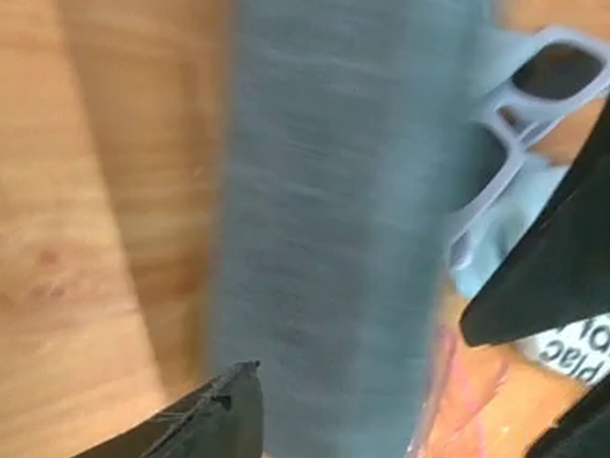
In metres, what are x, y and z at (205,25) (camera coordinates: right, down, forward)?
(-0.033, -0.071, 0.299)

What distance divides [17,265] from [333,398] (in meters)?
0.107

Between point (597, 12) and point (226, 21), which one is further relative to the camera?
point (597, 12)

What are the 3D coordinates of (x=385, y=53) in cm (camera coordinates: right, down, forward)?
(2.0, -4.3, 20.1)

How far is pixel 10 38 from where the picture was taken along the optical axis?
0.885ft

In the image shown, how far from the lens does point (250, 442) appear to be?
14.0 centimetres

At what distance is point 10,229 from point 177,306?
0.186ft

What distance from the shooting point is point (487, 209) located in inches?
12.88

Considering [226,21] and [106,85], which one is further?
[226,21]

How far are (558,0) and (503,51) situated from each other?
0.065 metres

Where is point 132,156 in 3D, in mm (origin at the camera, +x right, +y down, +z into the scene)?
(-55, -23, 284)

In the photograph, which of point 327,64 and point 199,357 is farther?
point 199,357

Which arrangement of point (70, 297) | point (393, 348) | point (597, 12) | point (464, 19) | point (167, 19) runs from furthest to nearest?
point (597, 12)
point (167, 19)
point (70, 297)
point (393, 348)
point (464, 19)

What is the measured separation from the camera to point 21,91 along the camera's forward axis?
0.886 feet

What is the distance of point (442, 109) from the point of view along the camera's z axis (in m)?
0.201

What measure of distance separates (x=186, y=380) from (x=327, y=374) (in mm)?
76

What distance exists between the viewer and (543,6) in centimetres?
38.0

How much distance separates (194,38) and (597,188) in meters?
0.152

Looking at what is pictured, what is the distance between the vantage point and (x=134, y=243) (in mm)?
282

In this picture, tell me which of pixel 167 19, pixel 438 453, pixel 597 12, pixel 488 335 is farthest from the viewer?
pixel 597 12

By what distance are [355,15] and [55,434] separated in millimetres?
160

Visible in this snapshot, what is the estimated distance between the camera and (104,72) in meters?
0.282

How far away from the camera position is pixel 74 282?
272mm
